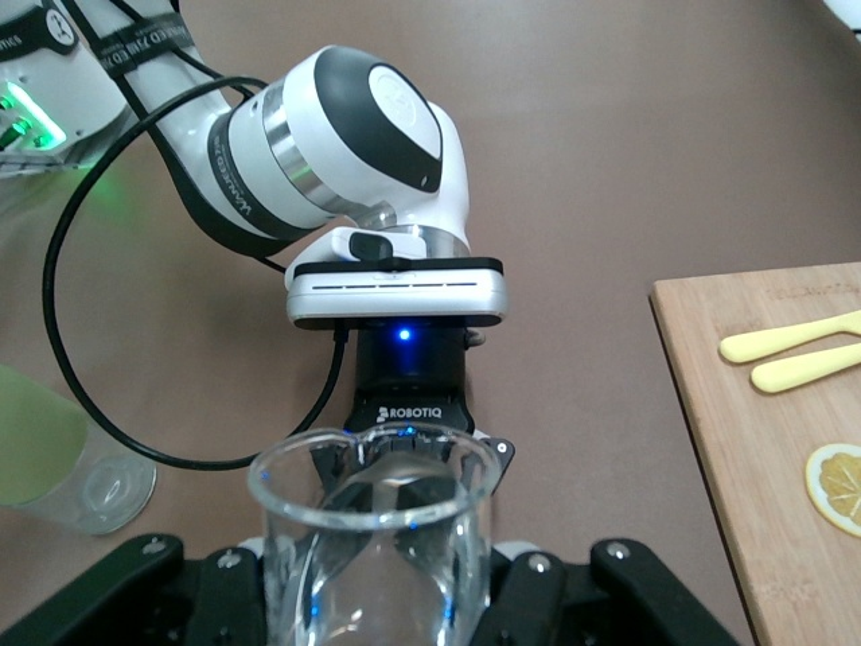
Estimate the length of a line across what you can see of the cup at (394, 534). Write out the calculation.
Real size ≈ 5.0 cm
Opposite edges: (265, 534), (489, 534)
Apparent size = 489 - 265 = 224 px
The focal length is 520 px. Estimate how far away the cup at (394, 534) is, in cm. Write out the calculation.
Depth = focal length · real size / apparent size = 520 · 5.0 / 224 = 11.6 cm
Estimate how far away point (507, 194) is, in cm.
54.4
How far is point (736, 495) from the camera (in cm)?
33.6
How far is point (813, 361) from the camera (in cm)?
37.0
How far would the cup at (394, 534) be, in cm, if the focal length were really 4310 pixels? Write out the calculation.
Depth = focal length · real size / apparent size = 4310 · 5.0 / 224 = 96.2 cm
